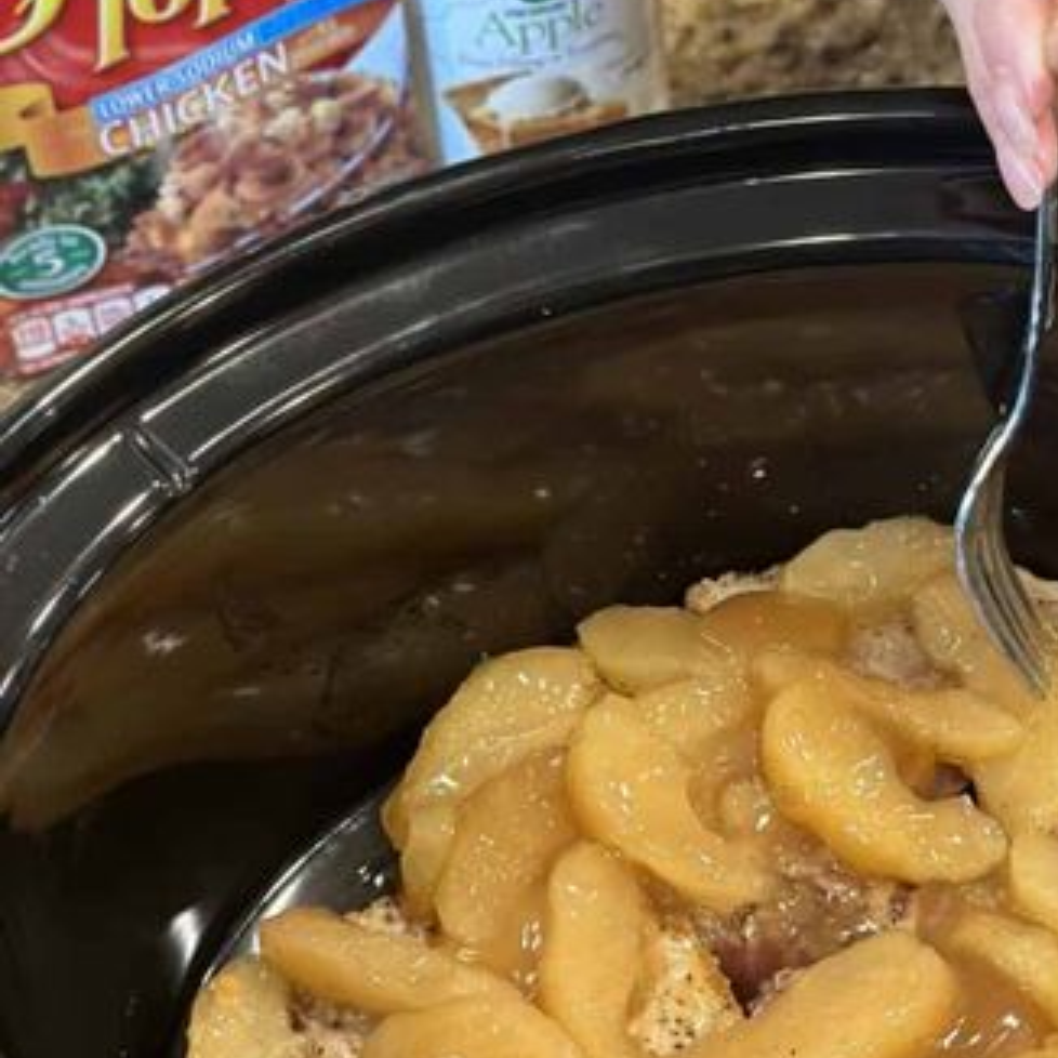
Along the camera's viewing axis, the metal fork is ninety-one centimetres out.
